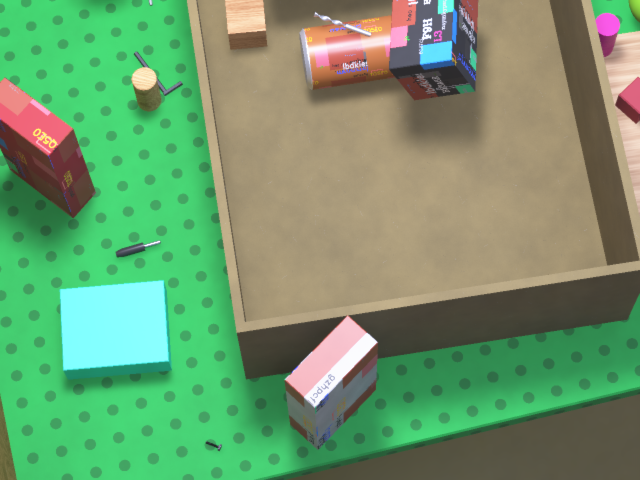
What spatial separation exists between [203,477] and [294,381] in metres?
0.21

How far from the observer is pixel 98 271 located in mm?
2042

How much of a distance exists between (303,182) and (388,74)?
0.480 ft

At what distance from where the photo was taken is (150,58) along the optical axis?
2121 millimetres

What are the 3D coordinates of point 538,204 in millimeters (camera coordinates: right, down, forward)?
(231, -38, 2055)

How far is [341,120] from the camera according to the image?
2090 millimetres

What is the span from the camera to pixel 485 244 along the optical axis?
6.698 feet

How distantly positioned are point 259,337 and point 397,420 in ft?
0.66

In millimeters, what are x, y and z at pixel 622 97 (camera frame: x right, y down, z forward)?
(321, -151, 2063)

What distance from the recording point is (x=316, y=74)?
2.05 meters

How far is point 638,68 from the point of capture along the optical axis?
6.911ft

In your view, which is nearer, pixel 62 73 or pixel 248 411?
pixel 248 411

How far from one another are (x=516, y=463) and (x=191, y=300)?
0.97m

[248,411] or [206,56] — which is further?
[206,56]

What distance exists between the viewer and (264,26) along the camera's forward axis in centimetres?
208.4

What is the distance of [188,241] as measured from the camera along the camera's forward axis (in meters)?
2.05
